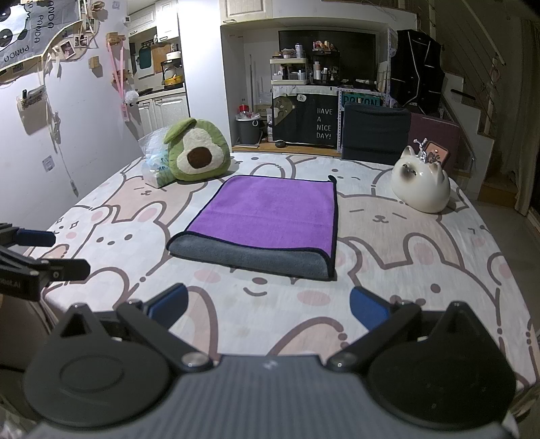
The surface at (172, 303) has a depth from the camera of 11.0 centimeters.
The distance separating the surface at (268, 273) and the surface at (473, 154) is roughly 245.6 centimeters.
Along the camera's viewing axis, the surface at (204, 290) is 37.6 centimeters out.
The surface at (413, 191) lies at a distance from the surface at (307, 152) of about 183.7 centimeters.
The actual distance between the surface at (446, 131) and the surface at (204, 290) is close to 207.2 centimeters.
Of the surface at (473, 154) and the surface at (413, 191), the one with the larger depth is the surface at (473, 154).
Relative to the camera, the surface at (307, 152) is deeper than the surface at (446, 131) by 72.2 centimeters.
